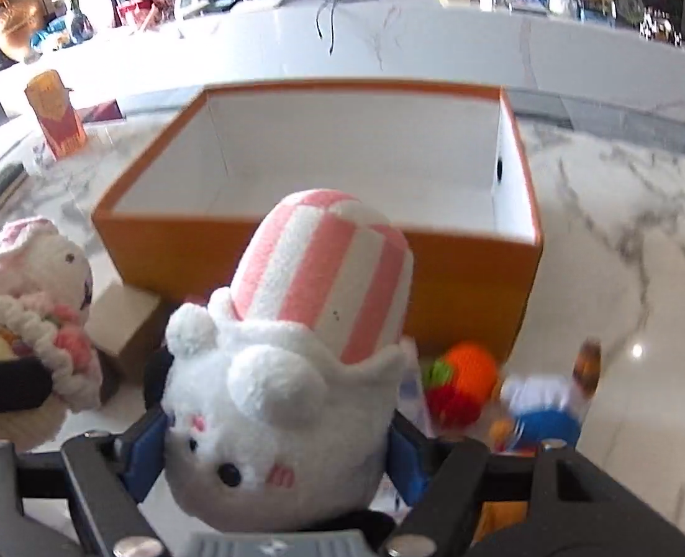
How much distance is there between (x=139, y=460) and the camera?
0.09 meters

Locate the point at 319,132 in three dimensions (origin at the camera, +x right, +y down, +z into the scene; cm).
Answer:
(-2.1, -14.7, 45.6)

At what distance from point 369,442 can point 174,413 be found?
2.04 inches

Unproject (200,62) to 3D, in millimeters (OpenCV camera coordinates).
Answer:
(-575, -931, 1771)

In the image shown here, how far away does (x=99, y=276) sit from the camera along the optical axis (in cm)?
41.8

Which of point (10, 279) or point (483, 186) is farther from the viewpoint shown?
point (483, 186)

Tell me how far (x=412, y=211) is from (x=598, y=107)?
1.52 m

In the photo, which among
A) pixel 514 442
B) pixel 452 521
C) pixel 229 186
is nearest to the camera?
pixel 452 521

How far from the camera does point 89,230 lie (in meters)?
0.48

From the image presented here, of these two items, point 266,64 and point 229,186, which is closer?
point 229,186

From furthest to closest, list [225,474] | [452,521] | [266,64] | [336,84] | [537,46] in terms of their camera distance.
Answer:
[266,64]
[537,46]
[336,84]
[225,474]
[452,521]

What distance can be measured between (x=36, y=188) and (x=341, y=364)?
657 millimetres

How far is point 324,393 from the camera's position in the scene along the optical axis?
108 mm

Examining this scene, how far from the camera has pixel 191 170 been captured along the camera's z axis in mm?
435

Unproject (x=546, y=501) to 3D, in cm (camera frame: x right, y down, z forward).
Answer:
(3.5, 3.6, 6.6)

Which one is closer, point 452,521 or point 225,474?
point 452,521

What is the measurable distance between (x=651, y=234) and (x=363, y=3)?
4.861 feet

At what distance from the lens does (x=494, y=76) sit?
5.210 ft

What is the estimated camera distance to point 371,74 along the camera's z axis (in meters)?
1.70

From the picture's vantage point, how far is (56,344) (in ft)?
0.48

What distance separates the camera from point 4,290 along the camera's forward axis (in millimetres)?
147

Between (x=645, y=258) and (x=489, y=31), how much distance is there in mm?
1412
